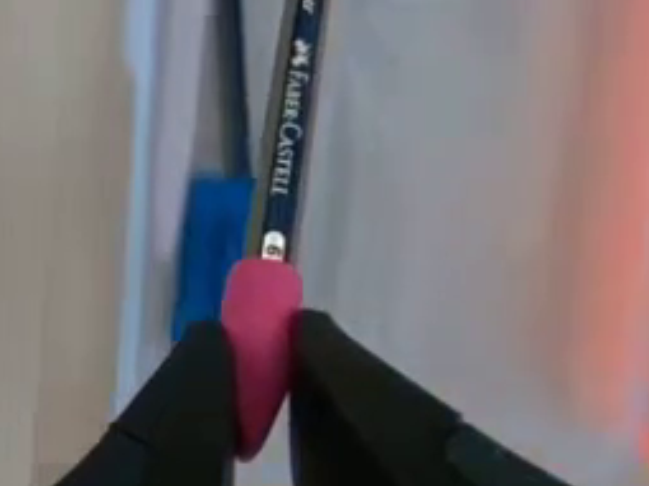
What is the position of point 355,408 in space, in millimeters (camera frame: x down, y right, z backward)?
(16, 3, -82)

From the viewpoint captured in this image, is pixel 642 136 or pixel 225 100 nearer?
pixel 225 100

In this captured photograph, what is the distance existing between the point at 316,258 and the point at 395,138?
0.040 meters

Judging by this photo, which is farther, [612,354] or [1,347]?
[612,354]

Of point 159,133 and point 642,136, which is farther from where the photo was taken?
point 642,136

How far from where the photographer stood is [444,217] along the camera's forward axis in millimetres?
242

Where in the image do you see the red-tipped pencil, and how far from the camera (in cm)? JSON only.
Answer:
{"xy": [288, 105], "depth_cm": 12.3}

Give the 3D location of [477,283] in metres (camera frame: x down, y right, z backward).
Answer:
(0.011, 0.042, -0.247)

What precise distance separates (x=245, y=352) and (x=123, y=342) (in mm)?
127

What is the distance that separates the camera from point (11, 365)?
0.686 feet

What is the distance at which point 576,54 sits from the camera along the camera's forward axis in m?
0.248

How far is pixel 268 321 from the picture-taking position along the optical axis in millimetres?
102

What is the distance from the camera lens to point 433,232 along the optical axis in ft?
0.791

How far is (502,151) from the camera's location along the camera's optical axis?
245 mm

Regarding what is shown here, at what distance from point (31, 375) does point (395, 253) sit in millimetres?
105

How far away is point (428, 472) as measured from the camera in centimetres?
7.1

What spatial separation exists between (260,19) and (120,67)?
0.039m

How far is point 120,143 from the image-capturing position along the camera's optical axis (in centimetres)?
21.2
